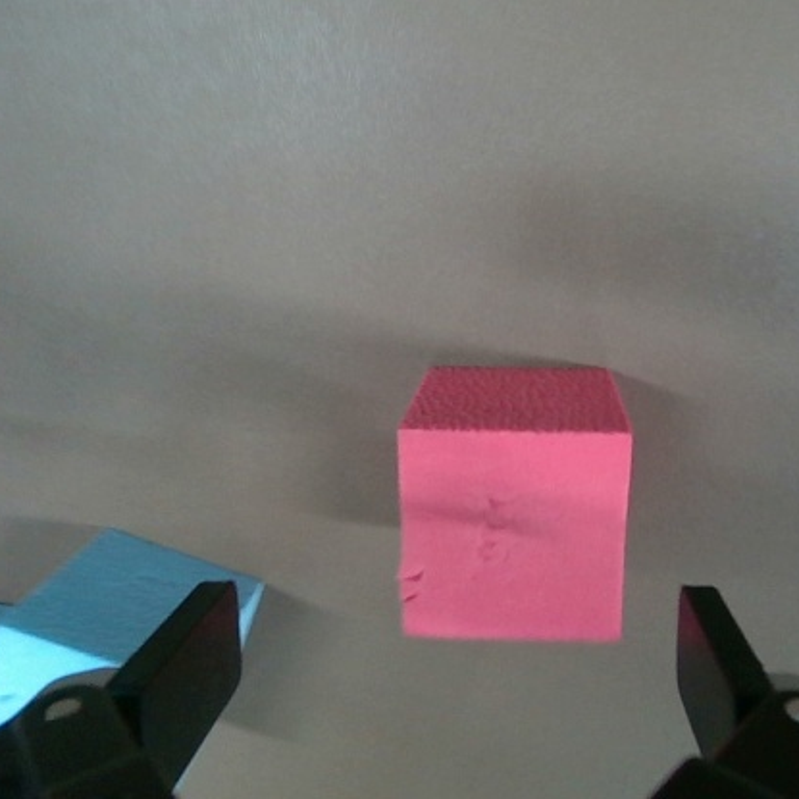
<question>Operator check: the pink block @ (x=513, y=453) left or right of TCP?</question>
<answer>Right.</answer>
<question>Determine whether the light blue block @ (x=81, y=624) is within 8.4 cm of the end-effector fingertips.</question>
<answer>No.</answer>
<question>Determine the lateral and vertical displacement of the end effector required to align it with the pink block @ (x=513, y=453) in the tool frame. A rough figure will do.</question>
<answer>1 cm right, 3 cm up.</answer>
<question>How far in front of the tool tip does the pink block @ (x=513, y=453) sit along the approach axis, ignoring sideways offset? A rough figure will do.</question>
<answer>3 cm.</answer>
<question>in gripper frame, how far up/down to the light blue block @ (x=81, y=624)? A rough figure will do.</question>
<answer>3 cm down.</answer>
